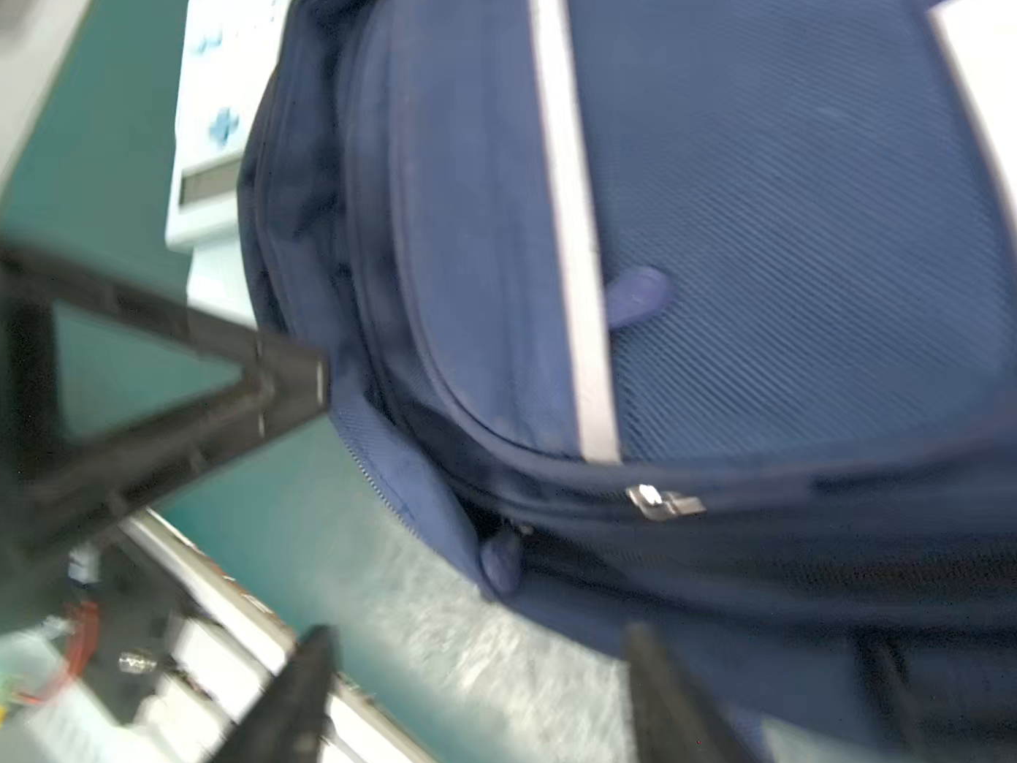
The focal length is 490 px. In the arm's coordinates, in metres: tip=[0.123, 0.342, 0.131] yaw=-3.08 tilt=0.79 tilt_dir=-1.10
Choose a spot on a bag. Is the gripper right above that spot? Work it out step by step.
Bag: at (628, 225)
Where the gripper would land: (520, 612)
Gap right in the image: about 0.035 m
Gap up in the image: about 0.102 m
Image right, in the arm's axes = (cos(yaw), sin(yaw)) = (cos(-3.08), sin(-3.08)) = (-0.998, -0.062)
Image up, in the arm's axes = (-sin(yaw), cos(yaw)) = (0.062, -0.998)
Move = gap right * image right + gap up * image up = 0.035 * (-0.998, -0.062) + 0.102 * (0.062, -0.998) = (-0.029, -0.104) m
New position = tip + move = (0.123, 0.342) + (-0.029, -0.104) = (0.094, 0.238) m
Distance to move = sqrt((-0.029)^2 + (-0.104)^2) = 0.108 m
Lined up (within 0.02 m)? 0.108 >= 0.02, so no
